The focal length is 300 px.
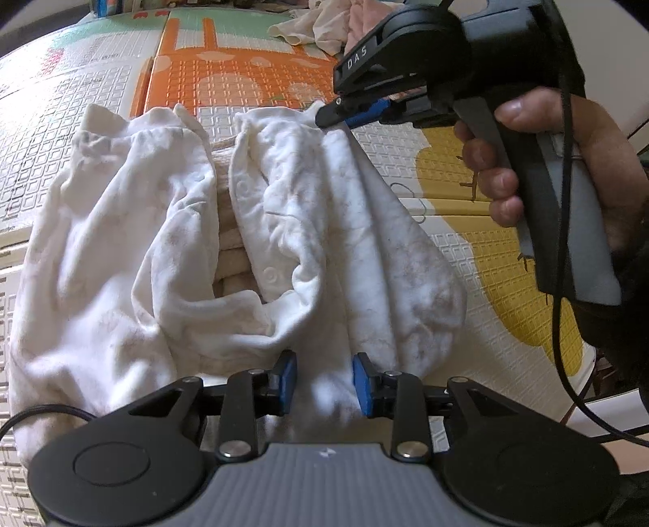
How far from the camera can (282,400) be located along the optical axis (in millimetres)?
93

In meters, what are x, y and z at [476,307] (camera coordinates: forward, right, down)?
(0.270, 0.147, 0.019)

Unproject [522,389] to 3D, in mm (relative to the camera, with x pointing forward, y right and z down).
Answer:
(254, 205, 106)

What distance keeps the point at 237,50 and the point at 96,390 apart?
1.511 ft

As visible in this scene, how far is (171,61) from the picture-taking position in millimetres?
268

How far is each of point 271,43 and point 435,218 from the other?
397 millimetres

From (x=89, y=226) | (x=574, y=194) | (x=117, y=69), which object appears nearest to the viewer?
(x=574, y=194)

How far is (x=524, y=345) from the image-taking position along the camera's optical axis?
0.28m

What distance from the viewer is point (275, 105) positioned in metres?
0.29

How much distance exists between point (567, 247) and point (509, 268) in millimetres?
249

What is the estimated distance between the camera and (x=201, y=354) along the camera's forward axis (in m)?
0.13

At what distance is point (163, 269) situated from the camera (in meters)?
0.13

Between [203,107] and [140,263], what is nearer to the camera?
[140,263]

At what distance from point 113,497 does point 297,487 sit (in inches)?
1.44

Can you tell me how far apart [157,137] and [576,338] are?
0.56 m

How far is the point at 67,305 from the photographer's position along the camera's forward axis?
115 millimetres

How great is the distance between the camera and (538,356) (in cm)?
28.5

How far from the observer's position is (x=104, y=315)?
0.12 m

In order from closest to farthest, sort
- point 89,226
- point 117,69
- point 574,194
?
point 574,194 → point 89,226 → point 117,69

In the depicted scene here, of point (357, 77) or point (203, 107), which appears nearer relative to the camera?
point (357, 77)

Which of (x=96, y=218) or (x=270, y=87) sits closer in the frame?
(x=96, y=218)

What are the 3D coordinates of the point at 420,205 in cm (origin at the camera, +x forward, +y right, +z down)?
(30.0, 10.0, -8.6)

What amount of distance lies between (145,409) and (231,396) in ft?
0.09
